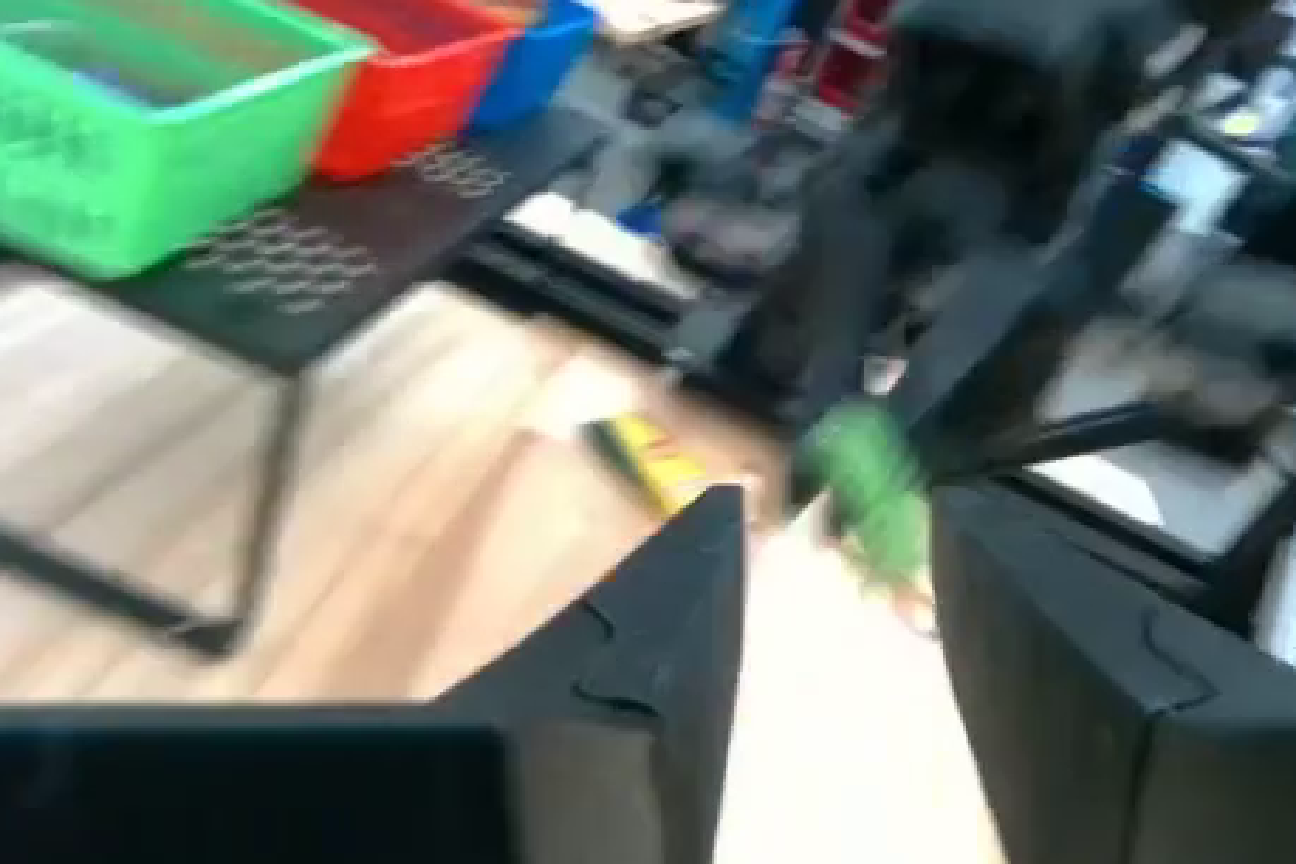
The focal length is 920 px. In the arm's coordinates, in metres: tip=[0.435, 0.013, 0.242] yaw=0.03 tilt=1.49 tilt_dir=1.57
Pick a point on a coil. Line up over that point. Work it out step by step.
Coil: at (868, 487)
Going straight down, the gripper lands: below the image
Gap right in the image ≈ 0.027 m
Gap up in the image ≈ 0.074 m
Image right, in the arm's axes = (cos(yaw), sin(yaw)) = (cos(0.03), sin(0.03)) = (1.000, 0.030)
Image up, in the arm's axes = (-sin(yaw), cos(yaw)) = (-0.030, 1.000)
Move = gap right * image right + gap up * image up = 0.027 * (1.000, 0.030) + 0.074 * (-0.030, 1.000) = (0.025, 0.075) m
Goal = tip + move = (0.435, 0.013) + (0.025, 0.075) = (0.460, 0.088) m
Distance to move = sqrt(0.025^2 + 0.075^2) = 0.079 m
Lined up to begin with (within 0.02 m)? 0.079 >= 0.02, so no
